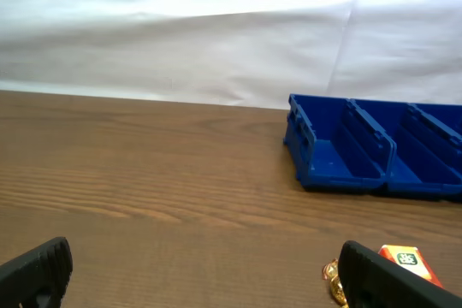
In which direction and by how much should the end effector translate sideways to align with the tray @ (377, 167)? (in meters) Just the number. Positive means right.
+0.212

What's the planar correction from the current tool axis to the orange candy @ (409, 258)? (in meters) Just the number. Positive means right and down.
(+0.209, +0.150)

What's the range from the camera to the orange candy @ (409, 258)? (in meters) Just the number.
0.286

fingertips to the tray @ (377, 167), forward component along the approach axis only? (in meters) Just the number.
0.254

